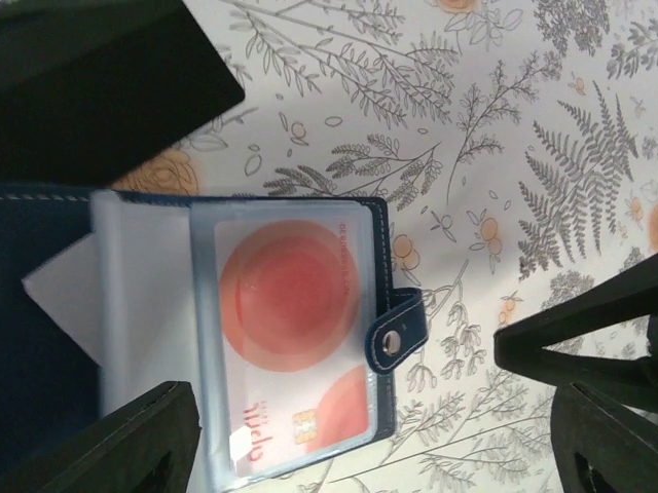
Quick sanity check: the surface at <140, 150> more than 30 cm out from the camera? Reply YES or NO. NO.
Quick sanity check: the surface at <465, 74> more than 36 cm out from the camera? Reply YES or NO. NO.
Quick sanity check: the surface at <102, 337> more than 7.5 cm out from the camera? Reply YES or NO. YES.
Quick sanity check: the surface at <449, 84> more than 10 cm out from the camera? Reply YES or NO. YES.
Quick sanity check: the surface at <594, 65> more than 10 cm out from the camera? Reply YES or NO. YES.
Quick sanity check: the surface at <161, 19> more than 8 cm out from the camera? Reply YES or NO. YES.
